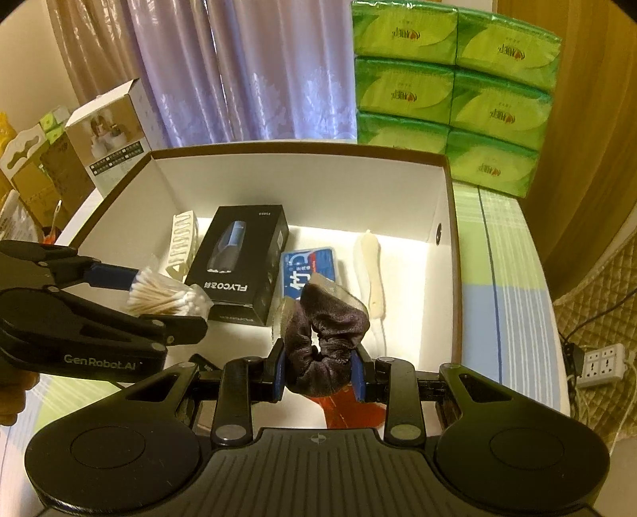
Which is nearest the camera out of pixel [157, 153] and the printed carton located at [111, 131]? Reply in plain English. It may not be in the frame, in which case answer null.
Pixel [157, 153] is nearer the lens.

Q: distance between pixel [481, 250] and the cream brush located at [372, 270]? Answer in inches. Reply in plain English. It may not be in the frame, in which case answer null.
Roughly 6 inches.

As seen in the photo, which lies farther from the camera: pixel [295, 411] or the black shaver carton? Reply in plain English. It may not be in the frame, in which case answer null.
The black shaver carton is more distant.

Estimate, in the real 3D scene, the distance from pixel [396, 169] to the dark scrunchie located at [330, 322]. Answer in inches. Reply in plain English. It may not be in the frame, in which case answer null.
Around 7 inches, point to point.

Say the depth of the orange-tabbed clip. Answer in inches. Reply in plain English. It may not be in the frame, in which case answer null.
null

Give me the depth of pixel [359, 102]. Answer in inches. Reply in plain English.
14 inches, roughly.

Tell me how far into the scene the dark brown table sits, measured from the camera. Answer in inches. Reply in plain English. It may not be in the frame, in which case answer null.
null

